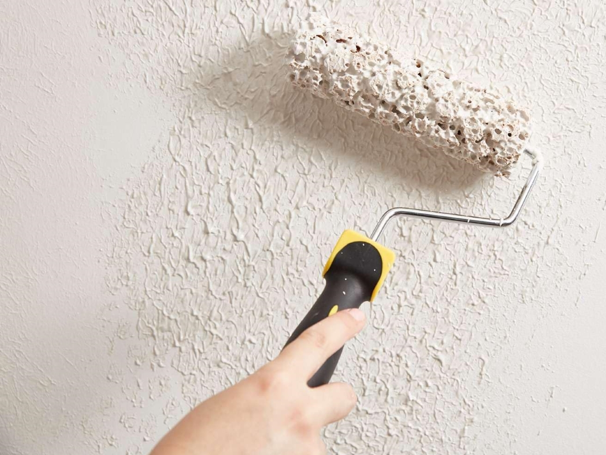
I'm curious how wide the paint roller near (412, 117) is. approximately 19.3 cm
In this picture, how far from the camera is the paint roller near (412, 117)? approximately 56.1 cm
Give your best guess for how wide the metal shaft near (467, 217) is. approximately 0.7 cm
